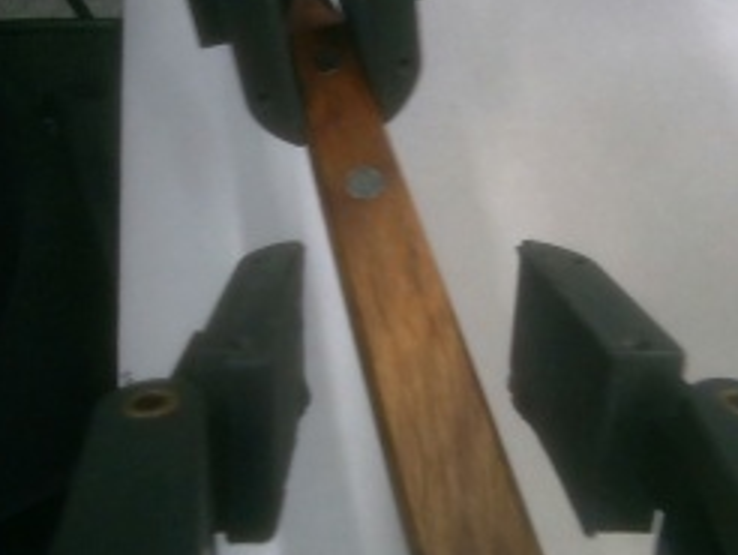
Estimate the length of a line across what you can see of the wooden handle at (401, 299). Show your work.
Actual span ≈ 1.4 cm
Edges: (353, 317), (443, 285)
Apparent span = √((443 − 353)² + (317 − 285)²) = 96 px
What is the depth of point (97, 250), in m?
0.17
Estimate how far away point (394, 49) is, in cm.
10.9
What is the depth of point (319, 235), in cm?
15.9
